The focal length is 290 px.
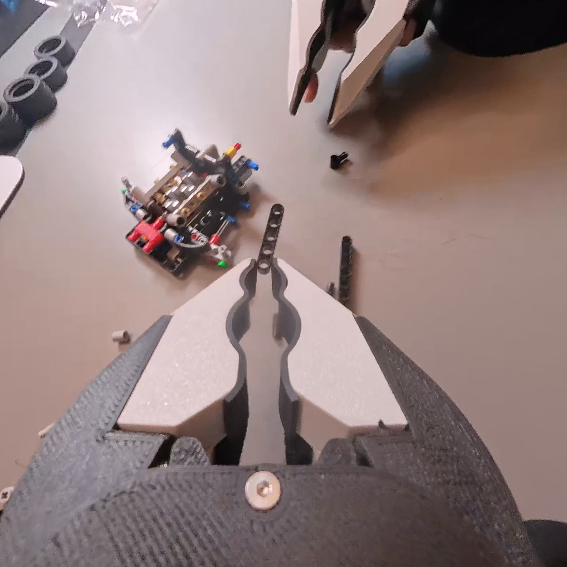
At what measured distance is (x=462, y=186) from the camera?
0.221 m

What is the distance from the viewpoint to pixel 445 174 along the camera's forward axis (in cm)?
22.6

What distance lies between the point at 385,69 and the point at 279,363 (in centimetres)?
27.7

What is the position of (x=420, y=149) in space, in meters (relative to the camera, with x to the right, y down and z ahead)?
(0.105, -0.103, 0.237)

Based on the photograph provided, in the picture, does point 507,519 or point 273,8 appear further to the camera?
point 273,8

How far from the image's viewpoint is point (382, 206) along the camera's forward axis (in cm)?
22.1

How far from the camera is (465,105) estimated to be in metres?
0.250

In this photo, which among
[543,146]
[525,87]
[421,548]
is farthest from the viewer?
[525,87]

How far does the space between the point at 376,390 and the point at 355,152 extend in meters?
0.218

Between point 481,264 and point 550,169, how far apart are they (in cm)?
9.1

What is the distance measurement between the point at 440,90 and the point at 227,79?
196 millimetres

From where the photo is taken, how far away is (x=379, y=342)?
8.8 centimetres

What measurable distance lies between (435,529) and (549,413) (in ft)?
0.538

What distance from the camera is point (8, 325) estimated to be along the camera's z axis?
0.212 m

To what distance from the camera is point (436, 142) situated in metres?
0.239

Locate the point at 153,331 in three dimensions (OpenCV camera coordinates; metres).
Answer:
(-0.040, 0.015, 0.087)

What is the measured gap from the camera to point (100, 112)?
0.301 meters

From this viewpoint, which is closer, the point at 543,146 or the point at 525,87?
the point at 543,146

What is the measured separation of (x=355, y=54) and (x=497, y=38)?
162 millimetres

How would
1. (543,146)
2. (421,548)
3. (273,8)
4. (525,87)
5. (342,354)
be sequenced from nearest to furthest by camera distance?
(421,548)
(342,354)
(543,146)
(525,87)
(273,8)

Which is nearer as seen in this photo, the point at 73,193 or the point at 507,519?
the point at 507,519

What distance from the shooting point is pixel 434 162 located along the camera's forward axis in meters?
0.231

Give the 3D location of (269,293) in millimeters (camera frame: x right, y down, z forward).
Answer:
(-10, 7, 203)
